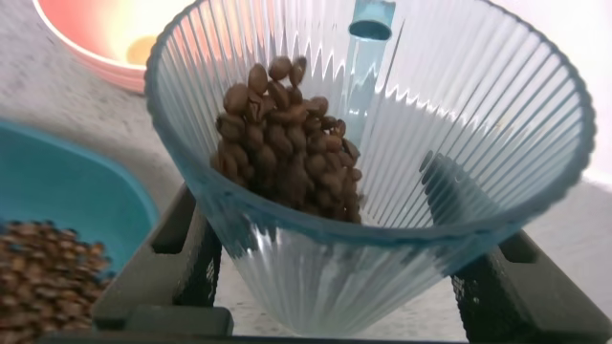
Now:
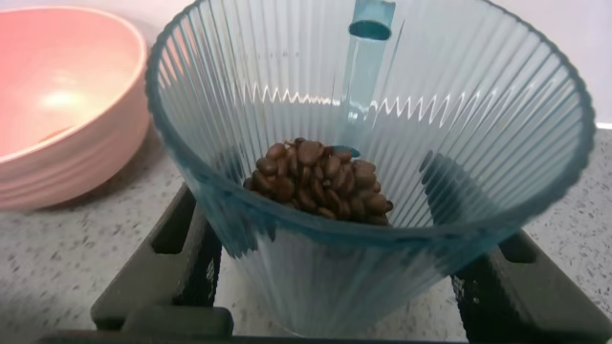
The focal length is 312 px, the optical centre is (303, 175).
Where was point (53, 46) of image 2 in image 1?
out of view
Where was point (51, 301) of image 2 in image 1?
[155, 156]
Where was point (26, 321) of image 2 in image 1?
[142, 163]
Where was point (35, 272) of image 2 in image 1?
[143, 136]
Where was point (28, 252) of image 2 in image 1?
[136, 122]
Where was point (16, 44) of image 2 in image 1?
out of view
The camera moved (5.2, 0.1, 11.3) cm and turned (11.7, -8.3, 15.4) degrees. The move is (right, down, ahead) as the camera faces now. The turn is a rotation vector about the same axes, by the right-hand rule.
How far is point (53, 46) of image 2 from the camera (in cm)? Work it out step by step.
Same point in image 1: out of view, so can't triangulate
Depth by eye ≈ 21.6 cm
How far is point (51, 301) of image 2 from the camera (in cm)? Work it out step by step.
Same point in image 1: (155, 156)
Lens distortion: small
Corrected for the turn = (155, 156) rotated by (-11.7, 8.3, -15.4) degrees = (213, 252)
Parallax in x = 213 - 51 = 162 px
Pixels from centre = 213 - 303 = -90 px
Depth = (focal length * move right - pixels from centre * move ahead) / parallax = (312 * 5.2 - (-90) * 11.3) / 162 = (1622.4 - (-1017)) / 162 = 2639.4 / 162 = 16.3 cm
